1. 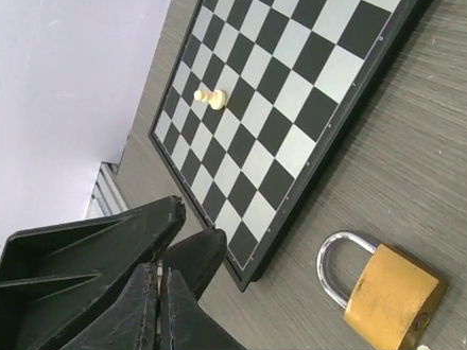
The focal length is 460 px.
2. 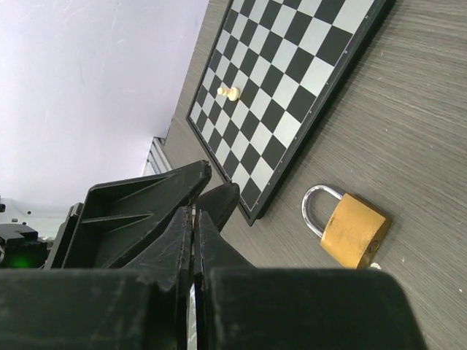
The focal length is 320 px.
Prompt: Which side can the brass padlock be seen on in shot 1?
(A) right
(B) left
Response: (A)

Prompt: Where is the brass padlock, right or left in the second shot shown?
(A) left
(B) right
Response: (B)

